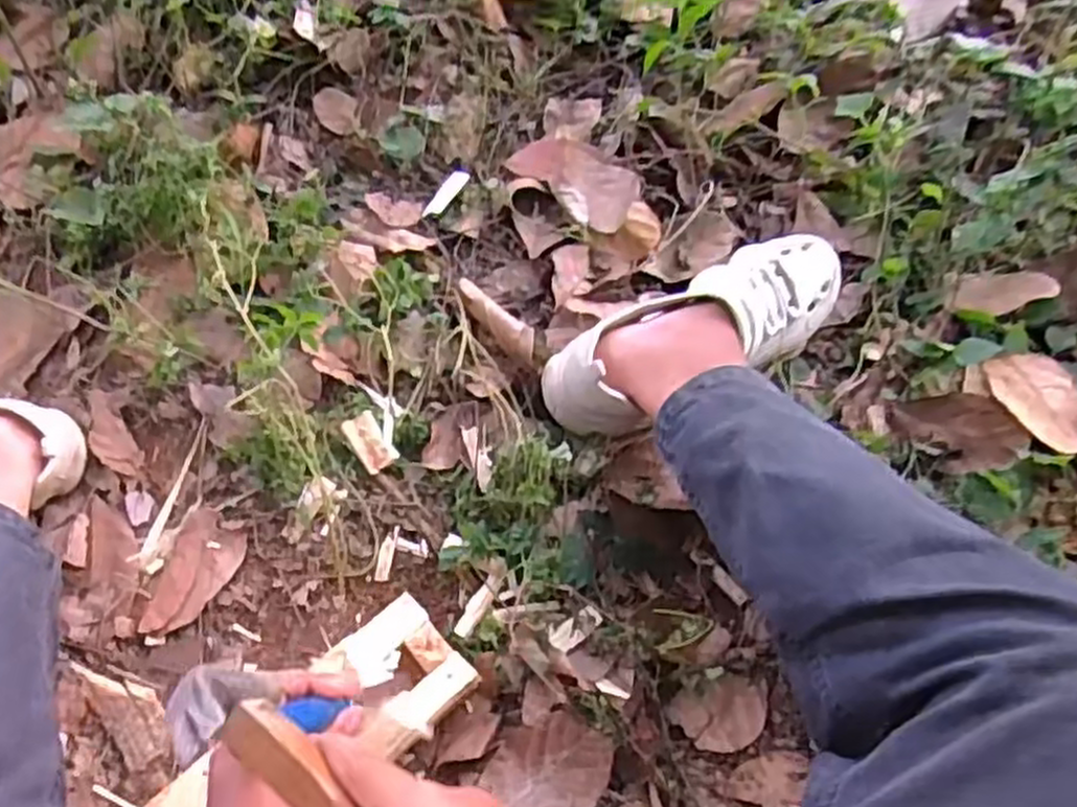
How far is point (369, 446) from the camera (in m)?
0.744
